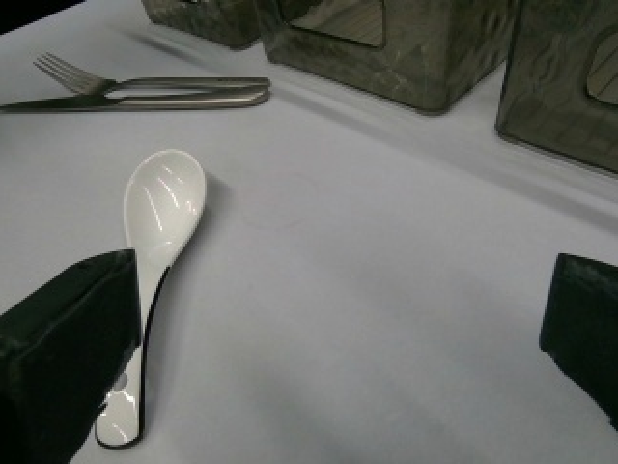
depth reading for the spoon located at (163, 198)	20 centimeters.
Distance (the spot at pixel (168, 227), the spot at pixel (427, 287))	12 centimeters.
the spot at pixel (427, 287)/the spot at pixel (168, 227) farther from lens	The spot at pixel (168, 227).
the spot at pixel (402, 184) depth estimate	20 centimeters.
depth gap the spot at pixel (230, 267) vs the spot at pixel (85, 422)	12 centimeters.
camera range to the spot at pixel (421, 76)	22 centimeters.
the spot at pixel (232, 97) camera distance	27 centimeters.
